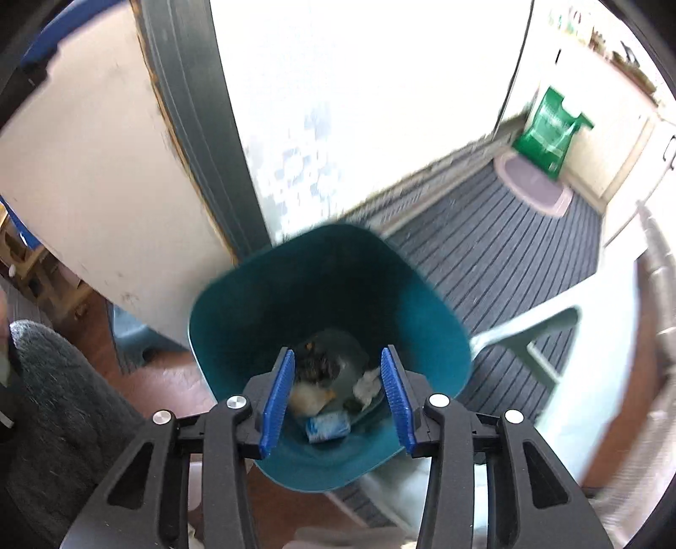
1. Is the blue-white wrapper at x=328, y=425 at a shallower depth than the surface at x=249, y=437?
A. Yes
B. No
B
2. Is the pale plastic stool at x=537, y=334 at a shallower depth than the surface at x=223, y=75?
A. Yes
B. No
B
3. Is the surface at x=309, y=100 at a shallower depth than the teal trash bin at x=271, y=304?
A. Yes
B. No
A
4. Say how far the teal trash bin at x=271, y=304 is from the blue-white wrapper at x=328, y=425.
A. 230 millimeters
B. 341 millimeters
A
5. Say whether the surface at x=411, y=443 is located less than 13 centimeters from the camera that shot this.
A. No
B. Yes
B
